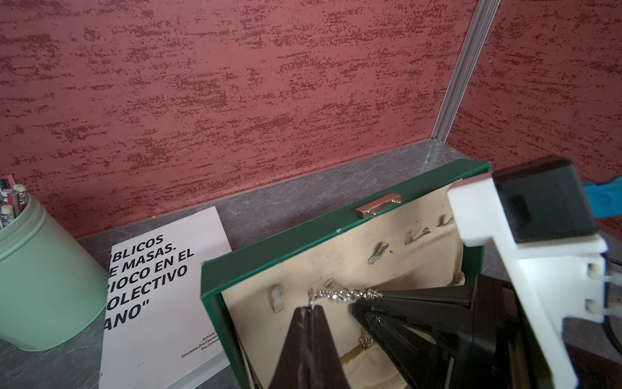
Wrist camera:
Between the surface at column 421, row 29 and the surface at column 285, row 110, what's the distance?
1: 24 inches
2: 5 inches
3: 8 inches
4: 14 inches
4
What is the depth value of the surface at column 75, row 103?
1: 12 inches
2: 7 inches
1
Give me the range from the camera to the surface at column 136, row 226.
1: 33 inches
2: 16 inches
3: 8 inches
2
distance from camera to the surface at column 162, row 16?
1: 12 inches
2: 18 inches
1
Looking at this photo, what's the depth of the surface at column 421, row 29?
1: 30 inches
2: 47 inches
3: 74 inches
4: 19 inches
4
